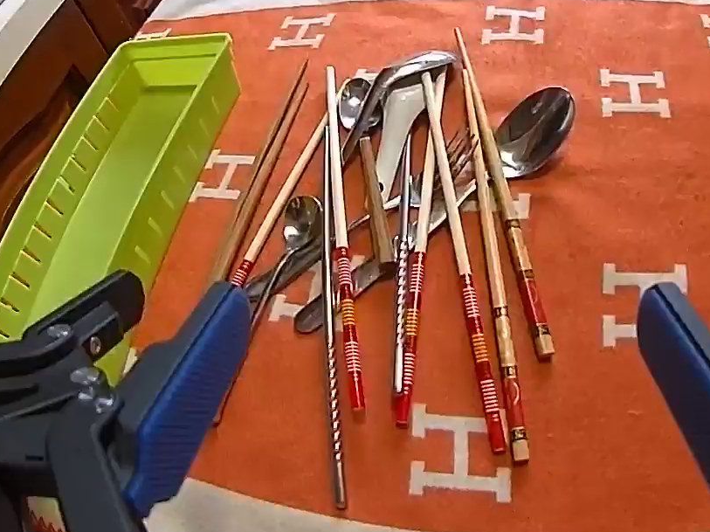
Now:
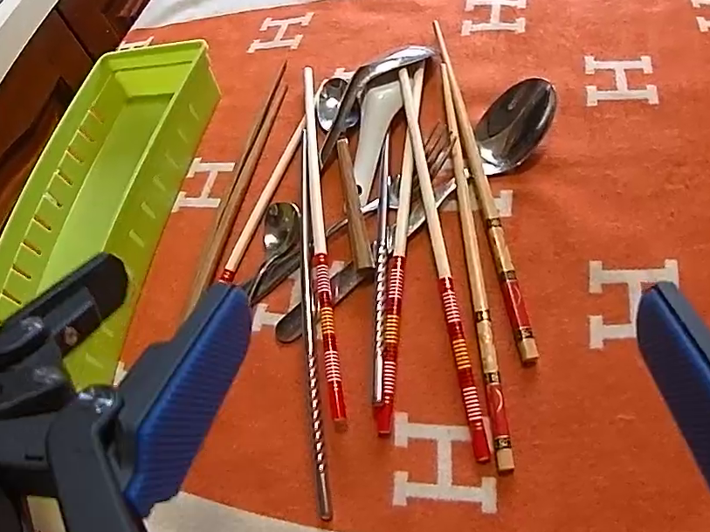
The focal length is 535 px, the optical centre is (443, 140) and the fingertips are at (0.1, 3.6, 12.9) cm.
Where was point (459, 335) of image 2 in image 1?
[478, 330]
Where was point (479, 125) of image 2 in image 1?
[499, 130]
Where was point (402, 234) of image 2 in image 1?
[423, 231]
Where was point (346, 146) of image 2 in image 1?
[368, 144]
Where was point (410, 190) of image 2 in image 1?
[432, 189]
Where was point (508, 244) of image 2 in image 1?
[527, 245]
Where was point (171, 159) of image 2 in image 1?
[192, 150]
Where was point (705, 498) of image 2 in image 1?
[707, 495]
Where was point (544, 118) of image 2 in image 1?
[563, 125]
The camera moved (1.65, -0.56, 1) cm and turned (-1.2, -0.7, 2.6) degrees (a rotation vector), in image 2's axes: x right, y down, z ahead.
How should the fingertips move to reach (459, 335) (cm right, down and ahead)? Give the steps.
In image 1: (478, 330)
Lens distortion: small
Without the rotation = (478, 330) rotated by (1.2, 0.7, -2.6) degrees = (493, 316)
Shift in x = 493 - 459 = 34 px
Pixels from centre = 493 - 443 = 50 px
Depth = (focal length * move right - pixels from centre * move ahead) / shift = (535 * 1.65 - 50 * 1) / 34 = (882.75 - 50) / 34 = 832.75 / 34 = 24.5 cm
Right of the camera: about 0.8 cm
Down from the camera: about 9.4 cm
Offset = (right, down, depth) - fingertips = (0.8, 9.4, 24.5) - (0.1, 3.6, 12.9) = (0.7, 5.8, 11.6) cm
If I closed now, would that point be between the fingertips? no
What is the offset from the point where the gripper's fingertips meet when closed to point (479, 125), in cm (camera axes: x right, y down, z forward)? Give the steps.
In image 1: (499, 130)
Lens distortion: small
Without the rotation = (499, 130) rotated by (1.2, 0.7, -2.6) degrees = (505, 116)
Shift in x = 505 - 479 = 26 px
Pixels from centre = 505 - 443 = 62 px
Depth = (focal length * move right - pixels from centre * move ahead) / shift = (535 * 1.65 - 62 * 1) / 26 = (882.75 - 62) / 26 = 820.75 / 26 = 31.6 cm
Right of the camera = (x - centre x) * depth / focal length = (479 - 443) * 31.6 / 535 = 2.1 cm
Down from the camera = (y - centre y) * depth / focal length = (125 - 140) * 31.6 / 535 = -0.9 cm
Offset = (right, down, depth) - fingertips = (2.1, -0.9, 31.6) - (0.1, 3.6, 12.9) = (2.0, -4.5, 18.7) cm
If I closed now, would that point be between the fingertips? no
